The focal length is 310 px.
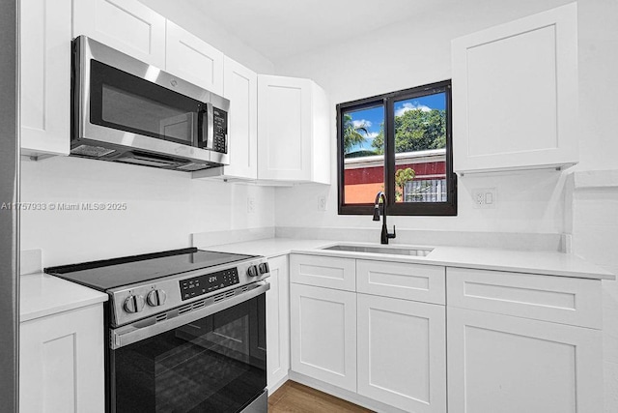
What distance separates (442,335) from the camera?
5.17ft

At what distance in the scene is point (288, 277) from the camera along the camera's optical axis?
2086 mm

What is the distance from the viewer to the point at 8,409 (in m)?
0.54

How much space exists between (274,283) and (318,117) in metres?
1.35

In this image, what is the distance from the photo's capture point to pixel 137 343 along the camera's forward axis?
112 cm

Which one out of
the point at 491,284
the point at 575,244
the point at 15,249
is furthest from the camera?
the point at 575,244

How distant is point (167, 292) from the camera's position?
1232 millimetres

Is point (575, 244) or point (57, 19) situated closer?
point (57, 19)

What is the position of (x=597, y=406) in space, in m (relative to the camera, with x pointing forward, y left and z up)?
(1.27, -1.19, -0.82)

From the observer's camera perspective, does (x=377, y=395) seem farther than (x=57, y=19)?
Yes

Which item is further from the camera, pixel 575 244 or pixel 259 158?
pixel 259 158

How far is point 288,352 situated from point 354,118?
193cm

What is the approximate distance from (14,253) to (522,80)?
2.13 meters

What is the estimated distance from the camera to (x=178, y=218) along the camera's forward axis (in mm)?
2053

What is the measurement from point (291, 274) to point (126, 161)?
3.92ft

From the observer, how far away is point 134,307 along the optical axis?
1101 mm

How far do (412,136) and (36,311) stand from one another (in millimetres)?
2360

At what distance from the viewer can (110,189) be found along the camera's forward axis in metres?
1.69

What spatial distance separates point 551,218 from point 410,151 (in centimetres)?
100

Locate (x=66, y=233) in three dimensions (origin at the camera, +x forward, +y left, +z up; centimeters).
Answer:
(150, 119, -13)

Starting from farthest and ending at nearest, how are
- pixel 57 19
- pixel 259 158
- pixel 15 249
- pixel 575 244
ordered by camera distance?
pixel 259 158 → pixel 575 244 → pixel 57 19 → pixel 15 249

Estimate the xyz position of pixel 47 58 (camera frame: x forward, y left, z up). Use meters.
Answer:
(1.17, 0.99, 0.56)

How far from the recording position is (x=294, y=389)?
2051 millimetres
